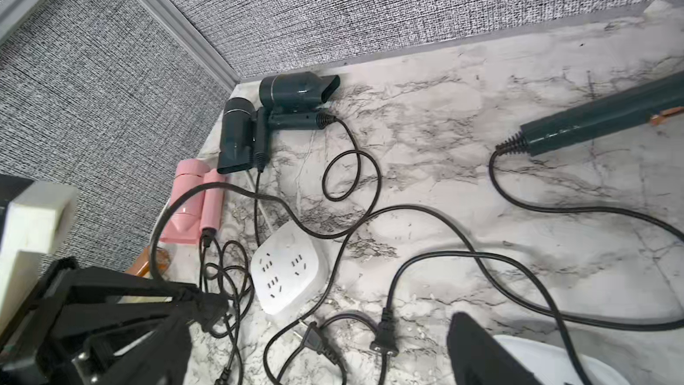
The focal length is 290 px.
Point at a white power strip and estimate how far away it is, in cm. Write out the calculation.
Position in the image: (289, 266)
Edge pixels: (257, 296), (315, 245)
Span in the image = sqrt((315 - 257)**2 + (296 - 245)**2) = 77 px
Actual span ~ 10.3 cm
Distance = focal length * actual span / span in the image = 290 * 10.3 / 77 = 38.8 cm
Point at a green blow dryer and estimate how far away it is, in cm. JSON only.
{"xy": [655, 94], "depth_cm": 26.2}
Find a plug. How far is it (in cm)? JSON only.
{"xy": [385, 345], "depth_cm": 29.3}
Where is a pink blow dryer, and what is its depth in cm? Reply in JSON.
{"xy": [196, 218], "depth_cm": 55.0}
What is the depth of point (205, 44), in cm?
78.4
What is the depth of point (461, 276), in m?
0.307
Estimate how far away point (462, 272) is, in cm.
30.8
